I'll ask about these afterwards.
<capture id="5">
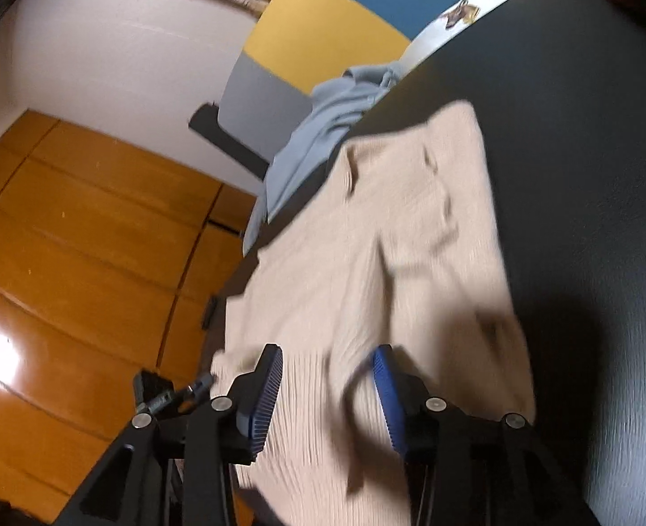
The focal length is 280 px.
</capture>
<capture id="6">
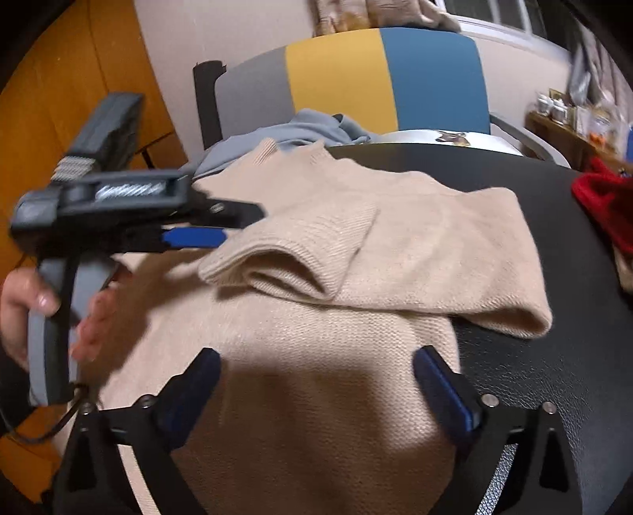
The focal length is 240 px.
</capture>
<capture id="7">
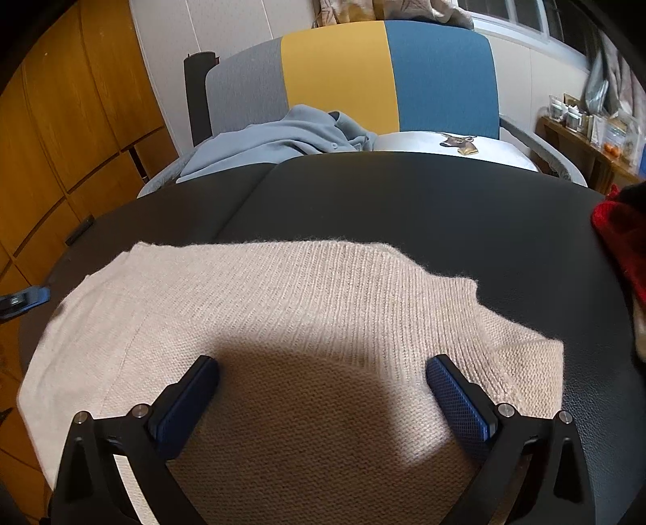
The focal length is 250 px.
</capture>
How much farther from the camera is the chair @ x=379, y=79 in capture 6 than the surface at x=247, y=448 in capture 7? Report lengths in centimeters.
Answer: 55.6 cm
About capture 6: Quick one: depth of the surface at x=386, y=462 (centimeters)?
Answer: 8.1 cm
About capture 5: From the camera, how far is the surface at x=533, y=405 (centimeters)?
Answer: 7.8 cm
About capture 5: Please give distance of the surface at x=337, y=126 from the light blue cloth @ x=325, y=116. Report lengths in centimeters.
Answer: 6.8 cm
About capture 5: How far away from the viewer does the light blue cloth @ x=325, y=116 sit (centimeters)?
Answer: 71.3 cm
